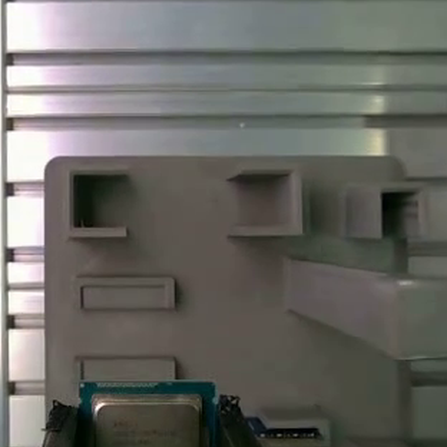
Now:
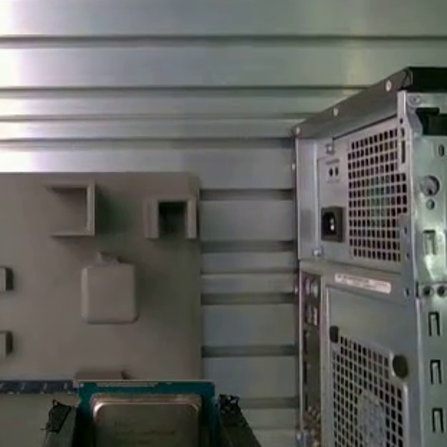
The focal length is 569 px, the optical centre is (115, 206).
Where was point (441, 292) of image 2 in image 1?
out of view
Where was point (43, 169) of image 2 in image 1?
[213, 153]
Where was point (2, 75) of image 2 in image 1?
[157, 34]
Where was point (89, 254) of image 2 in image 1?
[274, 258]
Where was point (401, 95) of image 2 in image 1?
out of view
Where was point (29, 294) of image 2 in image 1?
[198, 308]
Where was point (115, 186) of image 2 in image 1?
[303, 174]
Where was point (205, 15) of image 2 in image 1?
out of view
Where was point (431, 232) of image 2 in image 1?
out of view
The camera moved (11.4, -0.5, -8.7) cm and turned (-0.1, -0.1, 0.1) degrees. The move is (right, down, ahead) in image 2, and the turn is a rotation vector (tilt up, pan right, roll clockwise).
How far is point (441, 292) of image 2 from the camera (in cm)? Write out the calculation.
In image 1: out of view, so can't triangulate
Depth ≈ 26.2 cm
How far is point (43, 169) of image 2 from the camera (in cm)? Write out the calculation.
In image 1: (213, 153)
Lens distortion: small
With the camera's turn undone = (213, 153) rotated by (0.1, 0.1, -0.1) degrees = (214, 152)
Shift in x = 214 - 43 = 171 px
Pixels from centre = 214 - 115 = 99 px
Depth = (focal length × move right - pixels from centre × move ahead) / shift = (569 × 11.4 - 99 × (-8.7)) / 171 = (6486.6 - (-861.3)) / 171 = 7347.9 / 171 = 43.0 cm
